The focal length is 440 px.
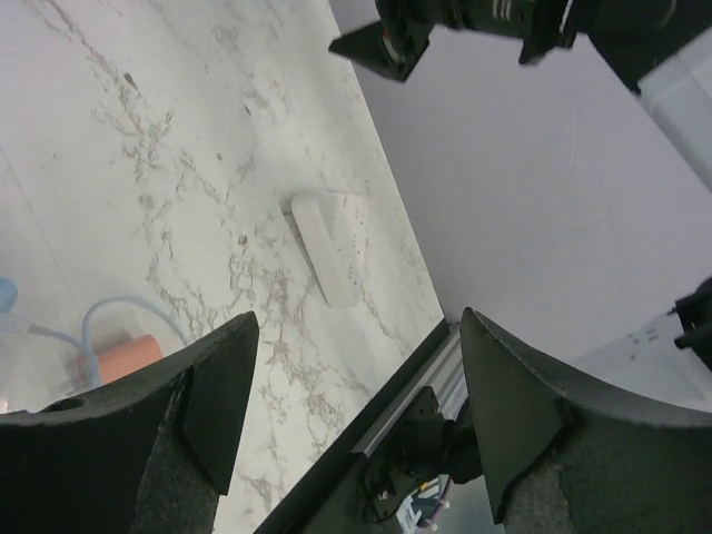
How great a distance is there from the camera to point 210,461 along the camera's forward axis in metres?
0.104

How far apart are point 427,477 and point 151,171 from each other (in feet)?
1.466

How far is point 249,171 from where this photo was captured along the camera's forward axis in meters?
0.449

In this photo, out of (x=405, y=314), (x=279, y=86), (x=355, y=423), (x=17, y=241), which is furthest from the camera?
(x=405, y=314)

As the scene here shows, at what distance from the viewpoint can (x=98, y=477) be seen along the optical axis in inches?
2.38

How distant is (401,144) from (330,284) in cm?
37.9

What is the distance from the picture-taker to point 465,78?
2.227 feet

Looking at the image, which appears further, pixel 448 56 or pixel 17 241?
pixel 448 56

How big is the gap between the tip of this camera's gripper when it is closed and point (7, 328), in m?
0.217

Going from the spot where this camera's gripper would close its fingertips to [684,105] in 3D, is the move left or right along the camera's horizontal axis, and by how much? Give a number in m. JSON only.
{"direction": "right", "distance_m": 0.200}

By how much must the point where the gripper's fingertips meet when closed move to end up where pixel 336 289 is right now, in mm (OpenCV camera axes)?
(-27, 5, 336)

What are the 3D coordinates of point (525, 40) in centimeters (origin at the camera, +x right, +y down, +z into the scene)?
(11.3, -15.7, 29.8)

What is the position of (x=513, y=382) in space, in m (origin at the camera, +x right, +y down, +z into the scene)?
(0.034, 0.025, 0.097)

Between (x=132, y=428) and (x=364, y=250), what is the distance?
0.471 m

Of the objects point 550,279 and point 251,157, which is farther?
point 550,279

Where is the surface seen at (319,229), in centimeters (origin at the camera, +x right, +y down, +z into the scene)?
(-4.4, -4.0, 45.2)

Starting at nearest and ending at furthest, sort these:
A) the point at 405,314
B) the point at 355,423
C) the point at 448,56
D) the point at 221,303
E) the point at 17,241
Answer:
1. the point at 17,241
2. the point at 221,303
3. the point at 355,423
4. the point at 405,314
5. the point at 448,56

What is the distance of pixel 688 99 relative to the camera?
0.868ft

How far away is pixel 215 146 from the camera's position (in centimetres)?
41.9

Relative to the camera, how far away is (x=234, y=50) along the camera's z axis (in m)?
0.475

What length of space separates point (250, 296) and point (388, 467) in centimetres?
26.2

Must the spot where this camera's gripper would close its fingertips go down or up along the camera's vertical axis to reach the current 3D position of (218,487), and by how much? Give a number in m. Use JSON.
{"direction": "down", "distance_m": 0.036}

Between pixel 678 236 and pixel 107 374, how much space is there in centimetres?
69.6

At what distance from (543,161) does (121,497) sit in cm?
70.0

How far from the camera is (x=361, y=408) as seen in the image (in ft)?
1.649

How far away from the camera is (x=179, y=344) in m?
0.342
